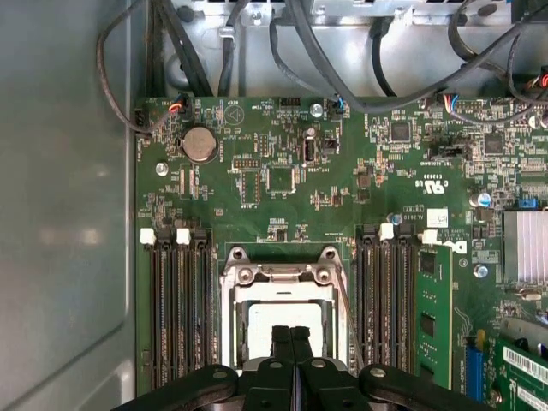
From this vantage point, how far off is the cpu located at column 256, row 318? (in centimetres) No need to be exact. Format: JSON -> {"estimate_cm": 20}
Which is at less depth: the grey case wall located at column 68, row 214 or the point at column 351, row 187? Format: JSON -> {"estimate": "grey case wall located at column 68, row 214"}
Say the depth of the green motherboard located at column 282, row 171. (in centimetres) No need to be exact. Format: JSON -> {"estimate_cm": 21}
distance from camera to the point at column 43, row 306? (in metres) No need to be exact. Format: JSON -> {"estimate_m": 0.13}
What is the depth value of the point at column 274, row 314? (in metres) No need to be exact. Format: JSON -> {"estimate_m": 0.20}
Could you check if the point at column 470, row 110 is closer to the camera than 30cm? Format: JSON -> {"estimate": true}
